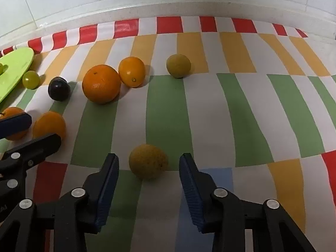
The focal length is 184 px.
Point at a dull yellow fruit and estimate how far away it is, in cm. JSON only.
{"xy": [147, 162], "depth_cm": 12.3}
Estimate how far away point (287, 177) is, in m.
0.112
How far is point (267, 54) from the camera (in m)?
0.220
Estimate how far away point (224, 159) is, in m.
0.136
